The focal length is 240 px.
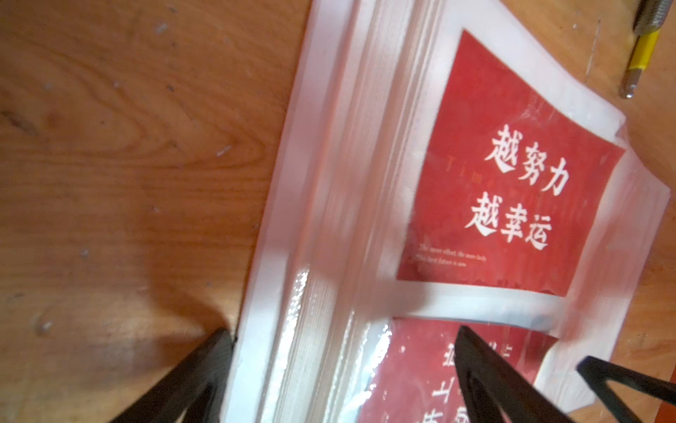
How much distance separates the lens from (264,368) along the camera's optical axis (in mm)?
101

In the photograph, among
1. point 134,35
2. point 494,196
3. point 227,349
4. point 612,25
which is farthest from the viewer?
point 612,25

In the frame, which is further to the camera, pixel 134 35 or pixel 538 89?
pixel 538 89

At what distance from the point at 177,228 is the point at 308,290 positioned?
0.054 metres

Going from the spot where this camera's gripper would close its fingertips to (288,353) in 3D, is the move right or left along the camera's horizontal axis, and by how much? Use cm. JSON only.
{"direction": "left", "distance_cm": 2.2}

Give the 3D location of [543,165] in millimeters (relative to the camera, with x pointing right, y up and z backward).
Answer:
(113, 22, -130)

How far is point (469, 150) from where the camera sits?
10.9 cm

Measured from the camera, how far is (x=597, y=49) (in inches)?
6.10

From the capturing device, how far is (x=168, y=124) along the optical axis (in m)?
0.075

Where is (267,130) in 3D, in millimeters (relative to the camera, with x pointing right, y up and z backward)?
(-26, 26, -87)

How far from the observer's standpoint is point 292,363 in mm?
105

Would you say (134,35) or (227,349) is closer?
(134,35)

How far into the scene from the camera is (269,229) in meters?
0.094

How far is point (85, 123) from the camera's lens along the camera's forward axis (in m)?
0.068

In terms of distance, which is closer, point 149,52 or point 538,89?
point 149,52

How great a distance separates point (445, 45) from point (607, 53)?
0.153 metres

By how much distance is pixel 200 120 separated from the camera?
78 millimetres

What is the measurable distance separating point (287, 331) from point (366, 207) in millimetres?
61

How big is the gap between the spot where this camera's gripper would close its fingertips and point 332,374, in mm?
29

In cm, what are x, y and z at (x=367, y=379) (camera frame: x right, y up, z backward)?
(1.4, -8.2, -12.1)

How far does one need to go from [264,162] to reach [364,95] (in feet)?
0.158

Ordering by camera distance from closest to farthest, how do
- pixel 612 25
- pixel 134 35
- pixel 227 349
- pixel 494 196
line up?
pixel 134 35 → pixel 227 349 → pixel 494 196 → pixel 612 25

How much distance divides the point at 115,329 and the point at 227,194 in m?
0.056

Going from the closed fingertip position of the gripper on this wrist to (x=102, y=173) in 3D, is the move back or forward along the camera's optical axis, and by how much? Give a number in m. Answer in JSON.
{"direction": "back", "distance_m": 0.024}

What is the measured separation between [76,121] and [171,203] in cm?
3.1

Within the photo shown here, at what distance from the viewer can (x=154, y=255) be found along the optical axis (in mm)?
80

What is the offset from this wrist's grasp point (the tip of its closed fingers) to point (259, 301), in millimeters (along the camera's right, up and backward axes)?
(-33, 15, -1)
